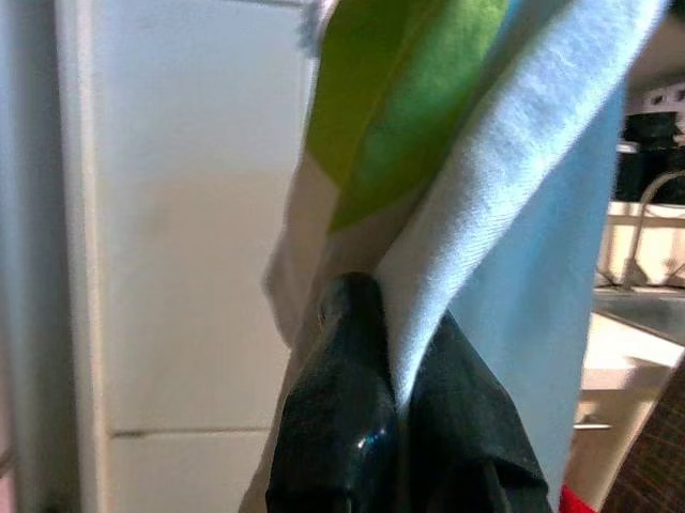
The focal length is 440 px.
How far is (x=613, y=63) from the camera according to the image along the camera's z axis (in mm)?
62

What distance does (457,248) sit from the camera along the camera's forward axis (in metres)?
0.06

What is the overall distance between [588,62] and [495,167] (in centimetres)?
2.1

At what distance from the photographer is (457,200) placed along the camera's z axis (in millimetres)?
62

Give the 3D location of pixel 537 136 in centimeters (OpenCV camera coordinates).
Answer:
(2.7, -1.7, 6.1)

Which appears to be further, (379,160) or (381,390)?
(379,160)

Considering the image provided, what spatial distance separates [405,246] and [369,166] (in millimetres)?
20

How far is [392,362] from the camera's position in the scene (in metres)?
0.06

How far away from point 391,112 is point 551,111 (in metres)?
0.03

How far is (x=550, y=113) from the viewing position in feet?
0.20

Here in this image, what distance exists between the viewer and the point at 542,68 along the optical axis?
62 millimetres

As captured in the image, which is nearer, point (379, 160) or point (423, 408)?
point (423, 408)

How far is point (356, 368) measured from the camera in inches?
2.37

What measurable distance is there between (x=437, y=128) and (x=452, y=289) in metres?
0.03

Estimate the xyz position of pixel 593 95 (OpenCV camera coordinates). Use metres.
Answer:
(0.035, -0.023, 0.062)

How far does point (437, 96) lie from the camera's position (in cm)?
7.6

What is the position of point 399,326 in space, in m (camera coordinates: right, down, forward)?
(0.008, 0.010, 0.064)

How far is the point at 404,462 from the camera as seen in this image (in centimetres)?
6.0
